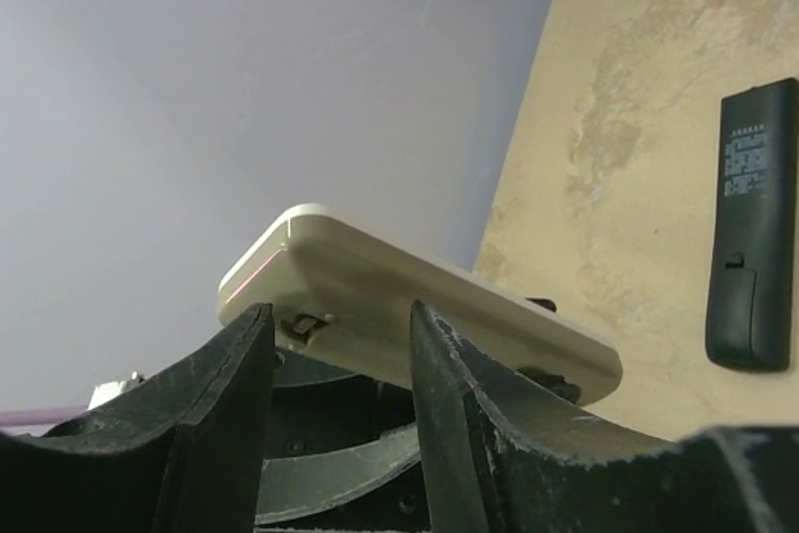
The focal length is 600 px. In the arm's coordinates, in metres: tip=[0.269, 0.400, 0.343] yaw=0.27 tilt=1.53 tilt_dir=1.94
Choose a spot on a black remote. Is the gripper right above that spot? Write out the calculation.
Black remote: at (749, 296)
Where the gripper would land: (339, 316)
Gap right in the image ≈ -0.081 m (measured in the arm's xy plane; from this camera angle, the point appears right of the landing spot)
Gap up in the image ≈ 0.105 m
Image right, in the arm's axes = (cos(yaw), sin(yaw)) = (cos(0.27), sin(0.27)) = (0.964, 0.267)
Image up, in the arm's axes = (-sin(yaw), cos(yaw)) = (-0.267, 0.964)
Move = gap right * image right + gap up * image up = -0.081 * (0.964, 0.267) + 0.105 * (-0.267, 0.964) = (-0.106, 0.080) m
Goal = tip + move = (0.269, 0.400) + (-0.106, 0.080) = (0.163, 0.480) m
Distance to move = sqrt((-0.106)^2 + 0.080^2) = 0.133 m
Lined up (within 0.02 m)? 0.133 >= 0.02, so no
